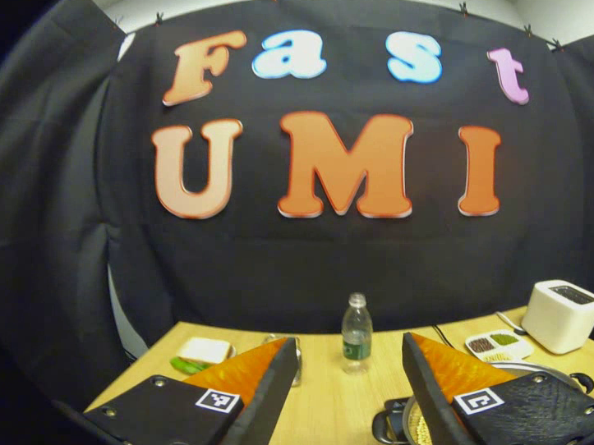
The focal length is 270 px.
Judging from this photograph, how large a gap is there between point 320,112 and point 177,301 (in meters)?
0.89

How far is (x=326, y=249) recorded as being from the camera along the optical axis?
759 millimetres

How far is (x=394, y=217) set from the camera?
2.337 feet

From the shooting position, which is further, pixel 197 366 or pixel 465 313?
pixel 465 313

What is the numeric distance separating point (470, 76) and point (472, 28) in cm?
27.0

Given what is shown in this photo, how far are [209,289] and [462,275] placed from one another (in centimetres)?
84.1

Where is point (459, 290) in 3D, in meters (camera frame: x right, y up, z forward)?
(0.530, -0.270, 0.729)

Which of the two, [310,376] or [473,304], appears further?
[473,304]

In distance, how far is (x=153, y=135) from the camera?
0.74 metres

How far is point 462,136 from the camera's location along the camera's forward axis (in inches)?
24.70

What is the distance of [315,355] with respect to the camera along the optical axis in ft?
1.93

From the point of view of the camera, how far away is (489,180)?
64.8 cm

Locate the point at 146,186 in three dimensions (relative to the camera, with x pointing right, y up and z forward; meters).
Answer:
(-0.516, 0.125, 0.780)

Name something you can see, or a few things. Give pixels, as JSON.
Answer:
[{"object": "flat plate", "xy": [166, 422]}, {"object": "square black-and-white marker", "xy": [218, 400]}]

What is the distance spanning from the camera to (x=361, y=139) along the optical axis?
0.67 m

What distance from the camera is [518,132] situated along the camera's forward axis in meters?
0.60

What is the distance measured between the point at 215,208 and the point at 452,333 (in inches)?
31.39
